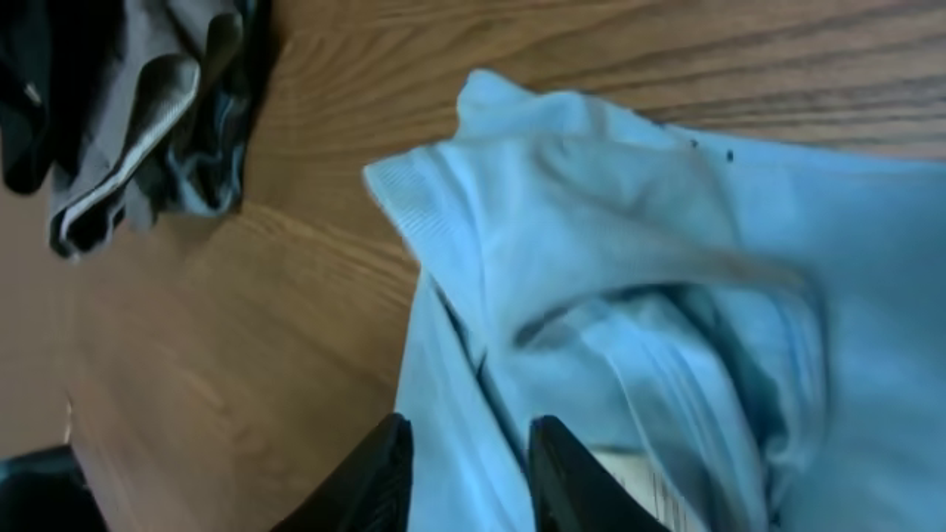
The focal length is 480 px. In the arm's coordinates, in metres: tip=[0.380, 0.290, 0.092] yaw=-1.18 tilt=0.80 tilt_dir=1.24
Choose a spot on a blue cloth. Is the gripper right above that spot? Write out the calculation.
Blue cloth: at (682, 296)
Going straight down, the gripper lands at: (601, 389)
Gap right in the image ≈ 0.020 m
Gap up in the image ≈ 0.028 m
Image right, in the arm's axes = (cos(yaw), sin(yaw)) = (cos(-1.18), sin(-1.18)) = (0.381, -0.925)
Image up, in the arm's axes = (-sin(yaw), cos(yaw)) = (0.925, 0.381)
Move = gap right · image right + gap up · image up = 0.020 · (0.381, -0.925) + 0.028 · (0.925, 0.381) = (0.034, -0.008) m
Target = tip + move = (0.380, 0.290) + (0.034, -0.008) = (0.414, 0.282) m
Distance to move = √(0.034² + (-0.008)²) = 0.035 m
Lined up (within 0.02 m)? 0.035 ≥ 0.02, so no
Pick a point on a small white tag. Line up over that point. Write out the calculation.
Small white tag: at (631, 470)
Going straight down, the gripper lands at: (601, 389)
Gap right in the image ≈ 0.011 m
Gap up in the image ≈ -0.021 m
Image right, in the arm's axes = (cos(yaw), sin(yaw)) = (cos(-1.18), sin(-1.18)) = (0.381, -0.925)
Image up, in the arm's axes = (-sin(yaw), cos(yaw)) = (0.925, 0.381)
Move = gap right · image right + gap up · image up = 0.011 · (0.381, -0.925) + (-0.021) · (0.925, 0.381) = (-0.015, -0.018) m
Target = tip + move = (0.380, 0.290) + (-0.015, -0.018) = (0.365, 0.272) m
Distance to move = √((-0.015)² + (-0.018)²) = 0.023 m
Lined up before moving (within 0.02 m)? 0.023 ≥ 0.02, so no
